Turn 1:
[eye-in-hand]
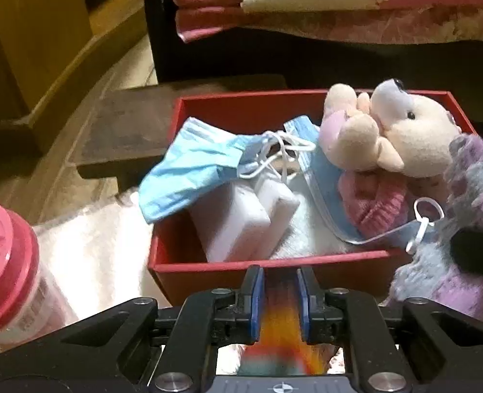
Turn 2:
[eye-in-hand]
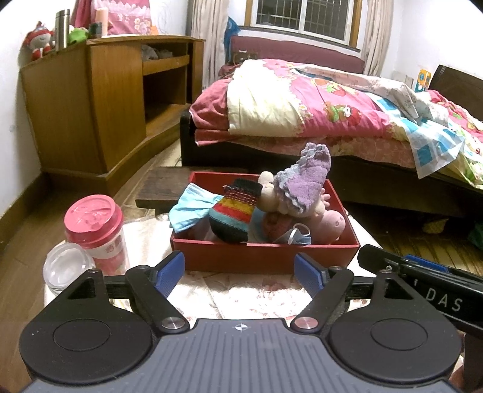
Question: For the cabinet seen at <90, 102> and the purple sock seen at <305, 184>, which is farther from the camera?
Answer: the cabinet

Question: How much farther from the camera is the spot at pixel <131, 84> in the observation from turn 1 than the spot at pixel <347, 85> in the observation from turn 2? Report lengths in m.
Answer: 0.242 m

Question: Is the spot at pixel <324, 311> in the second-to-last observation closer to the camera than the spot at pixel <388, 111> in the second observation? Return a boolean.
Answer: true

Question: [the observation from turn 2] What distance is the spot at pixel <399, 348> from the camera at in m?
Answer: 0.040 m

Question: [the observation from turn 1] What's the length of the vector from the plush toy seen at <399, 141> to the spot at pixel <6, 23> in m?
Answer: 0.709 m

